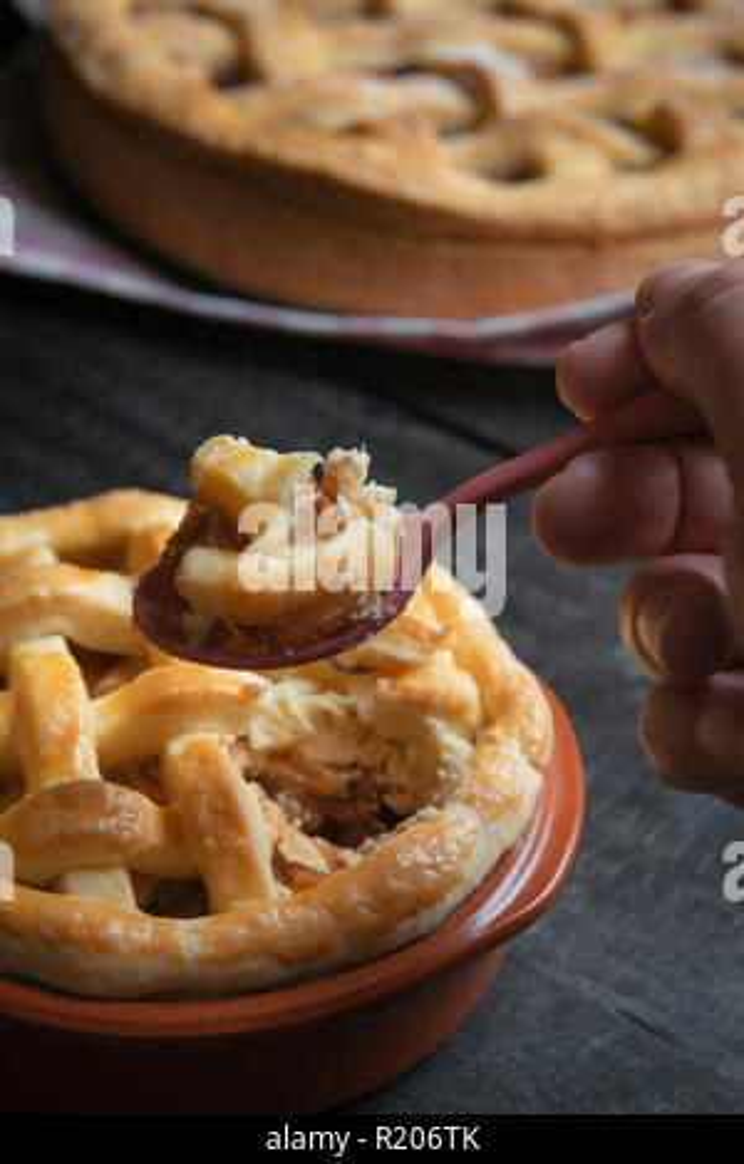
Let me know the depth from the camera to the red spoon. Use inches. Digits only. 13.3
